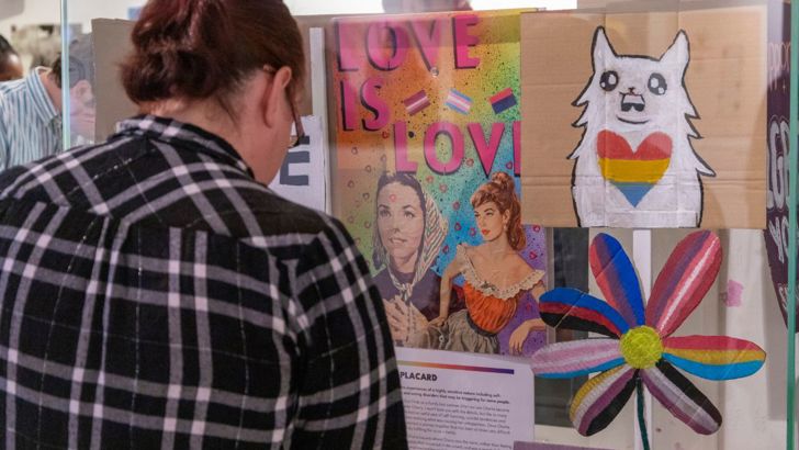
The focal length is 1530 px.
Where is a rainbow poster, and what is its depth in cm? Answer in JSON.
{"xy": [438, 176], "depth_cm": 273.0}
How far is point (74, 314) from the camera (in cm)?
206.5
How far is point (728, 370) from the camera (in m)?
2.559
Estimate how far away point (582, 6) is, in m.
2.608
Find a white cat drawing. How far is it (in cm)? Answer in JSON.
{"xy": [637, 141], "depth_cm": 258.4}
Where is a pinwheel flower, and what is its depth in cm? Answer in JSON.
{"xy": [643, 337], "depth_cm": 259.9}
